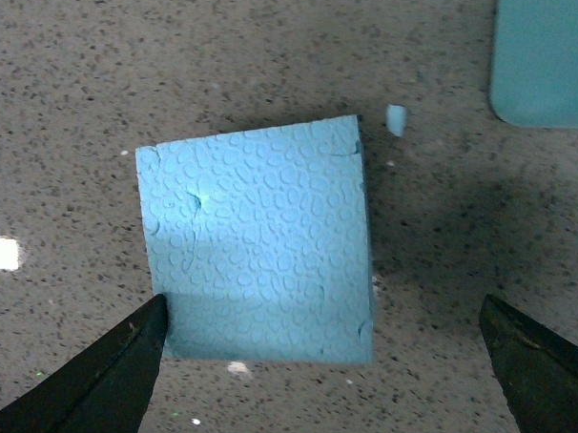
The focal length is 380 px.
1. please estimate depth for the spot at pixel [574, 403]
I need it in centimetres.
7.2
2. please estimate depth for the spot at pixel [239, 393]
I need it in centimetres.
16.1
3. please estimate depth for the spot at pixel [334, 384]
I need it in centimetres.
15.7
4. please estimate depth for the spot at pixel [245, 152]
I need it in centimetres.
9.5
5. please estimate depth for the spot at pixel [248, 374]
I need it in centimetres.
16.0
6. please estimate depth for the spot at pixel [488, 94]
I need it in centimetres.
14.3
